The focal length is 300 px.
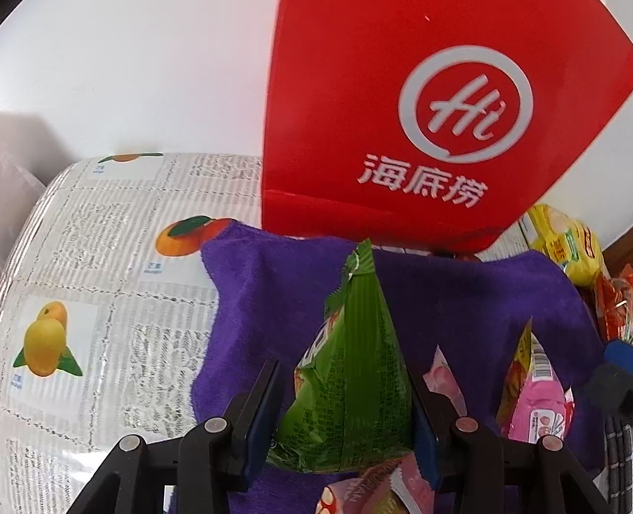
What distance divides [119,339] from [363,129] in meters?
0.22

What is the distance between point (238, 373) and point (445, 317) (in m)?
0.16

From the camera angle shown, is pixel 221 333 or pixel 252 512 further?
pixel 221 333

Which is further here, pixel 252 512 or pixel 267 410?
pixel 252 512

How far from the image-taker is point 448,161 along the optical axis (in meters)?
0.18

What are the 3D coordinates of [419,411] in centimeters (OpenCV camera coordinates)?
(3.1, 4.6, 7.8)

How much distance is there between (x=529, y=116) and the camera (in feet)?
0.44

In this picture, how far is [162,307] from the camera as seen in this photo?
20.4 cm

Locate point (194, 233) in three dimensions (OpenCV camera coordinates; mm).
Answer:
(-107, -22, 248)

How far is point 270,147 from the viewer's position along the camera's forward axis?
0.18 meters

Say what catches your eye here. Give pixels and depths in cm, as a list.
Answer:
- purple towel (267, 304): 18.9 cm
- green snack bag (352, 382): 7.6 cm
- yellow snack bag (564, 240): 27.3 cm
- red paper bag (423, 99): 14.2 cm

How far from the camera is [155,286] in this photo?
0.696 feet

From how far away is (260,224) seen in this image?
0.868 ft

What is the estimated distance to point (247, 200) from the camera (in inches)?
11.02

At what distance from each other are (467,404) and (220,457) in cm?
20.2

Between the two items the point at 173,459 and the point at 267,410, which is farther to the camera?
the point at 267,410

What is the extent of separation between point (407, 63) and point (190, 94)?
220 millimetres

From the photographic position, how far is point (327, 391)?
7.6 cm
